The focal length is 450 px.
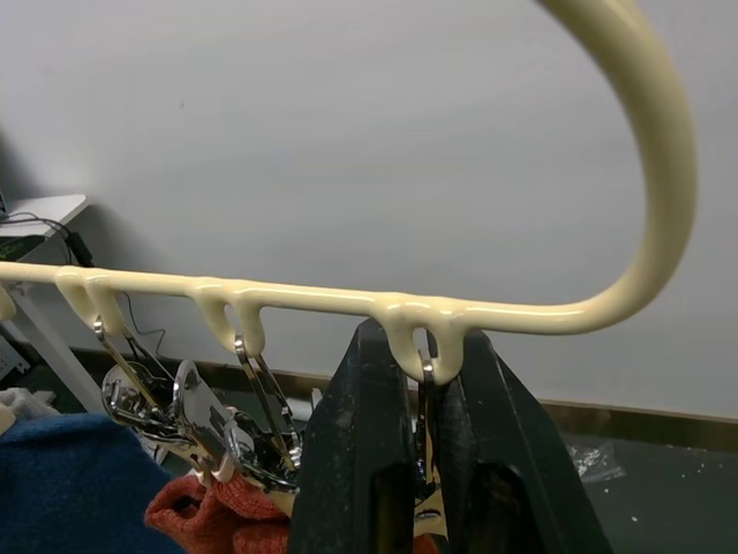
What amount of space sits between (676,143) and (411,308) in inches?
1.65

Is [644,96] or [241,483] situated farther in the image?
[241,483]

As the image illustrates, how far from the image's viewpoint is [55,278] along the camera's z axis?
3.76 inches

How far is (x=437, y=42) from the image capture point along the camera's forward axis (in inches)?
24.08

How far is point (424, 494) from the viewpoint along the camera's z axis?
0.08m

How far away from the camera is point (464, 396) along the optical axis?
6.9 cm

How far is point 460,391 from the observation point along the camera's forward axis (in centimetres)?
7.0

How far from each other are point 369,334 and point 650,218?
46 mm

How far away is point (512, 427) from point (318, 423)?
1.11 inches

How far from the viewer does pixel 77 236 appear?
877 mm

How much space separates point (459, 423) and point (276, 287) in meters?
0.04

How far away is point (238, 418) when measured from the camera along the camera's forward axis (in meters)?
0.11

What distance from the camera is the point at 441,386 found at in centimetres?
7.5

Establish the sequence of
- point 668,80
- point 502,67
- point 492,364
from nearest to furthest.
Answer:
point 668,80
point 492,364
point 502,67

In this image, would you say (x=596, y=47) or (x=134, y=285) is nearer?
(x=596, y=47)

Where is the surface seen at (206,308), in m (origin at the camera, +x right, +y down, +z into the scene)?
(-0.031, 0.007, 0.087)

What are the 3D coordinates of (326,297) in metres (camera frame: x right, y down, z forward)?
(-0.007, 0.005, 0.078)

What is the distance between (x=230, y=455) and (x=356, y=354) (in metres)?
0.05

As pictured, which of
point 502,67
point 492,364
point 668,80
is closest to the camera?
point 668,80

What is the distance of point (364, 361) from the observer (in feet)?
0.24

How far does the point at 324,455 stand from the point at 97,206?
108.2 cm

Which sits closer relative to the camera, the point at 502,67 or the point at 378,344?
the point at 378,344

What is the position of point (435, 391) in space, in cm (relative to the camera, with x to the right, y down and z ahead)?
(1.1, 2.0, 7.5)
